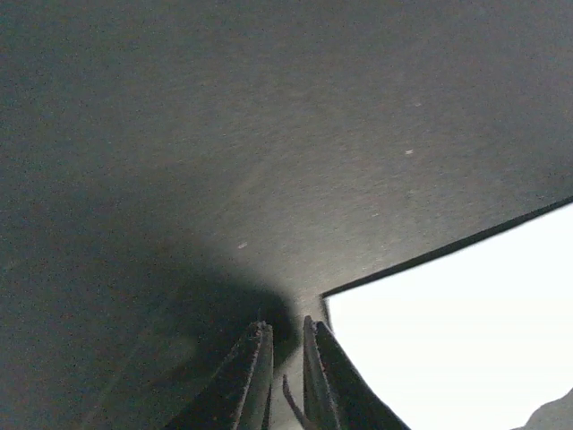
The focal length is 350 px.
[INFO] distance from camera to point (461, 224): 119 millimetres
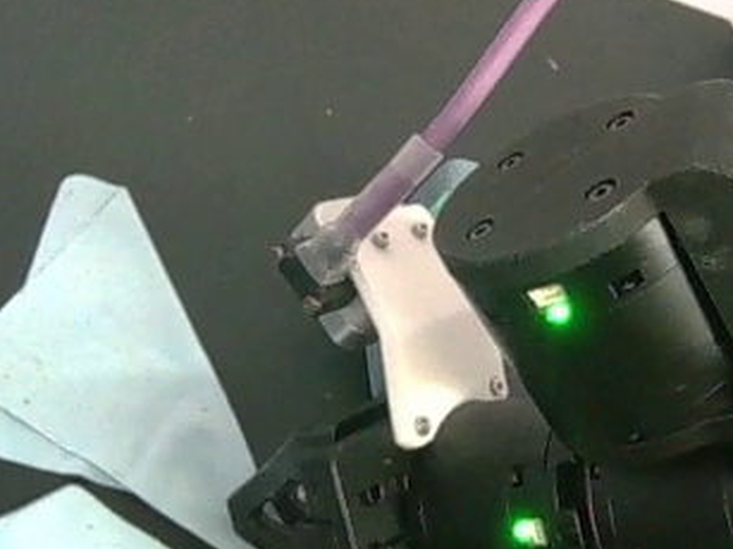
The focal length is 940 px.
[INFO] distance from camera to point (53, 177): 392 millimetres
